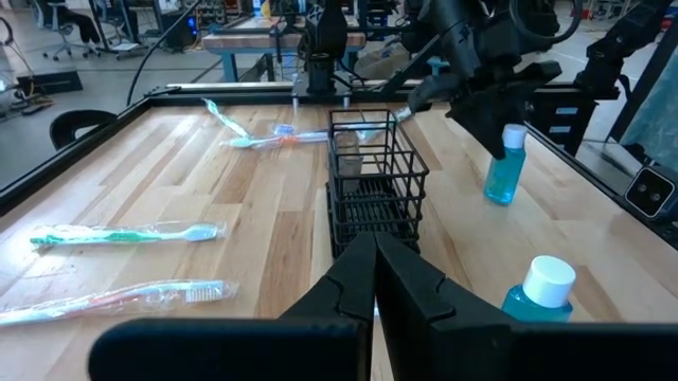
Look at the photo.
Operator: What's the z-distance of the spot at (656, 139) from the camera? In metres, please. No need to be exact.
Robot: 2.4 m
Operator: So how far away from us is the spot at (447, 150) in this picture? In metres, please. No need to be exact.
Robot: 0.5 m
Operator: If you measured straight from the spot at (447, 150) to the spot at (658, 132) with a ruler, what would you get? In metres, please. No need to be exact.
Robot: 2.7 m
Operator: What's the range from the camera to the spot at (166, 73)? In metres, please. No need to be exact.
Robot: 3.8 m
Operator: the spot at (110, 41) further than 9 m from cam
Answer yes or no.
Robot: no
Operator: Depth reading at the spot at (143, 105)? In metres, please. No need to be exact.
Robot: 0.7 m
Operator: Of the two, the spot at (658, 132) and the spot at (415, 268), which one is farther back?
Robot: the spot at (658, 132)
